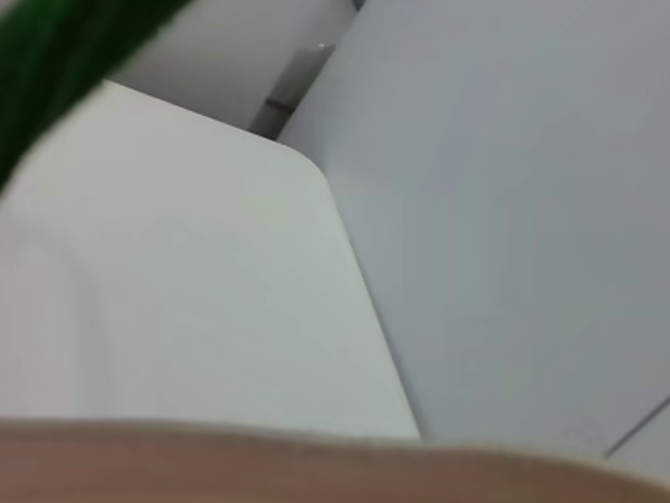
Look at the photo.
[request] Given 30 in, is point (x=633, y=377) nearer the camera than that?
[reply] yep
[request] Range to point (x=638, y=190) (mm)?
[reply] 476 mm
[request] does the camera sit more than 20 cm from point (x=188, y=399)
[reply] yep
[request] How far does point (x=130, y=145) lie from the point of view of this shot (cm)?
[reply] 59.3 cm
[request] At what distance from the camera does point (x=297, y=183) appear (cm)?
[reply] 67.3 cm
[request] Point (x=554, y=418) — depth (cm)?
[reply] 49.4 cm
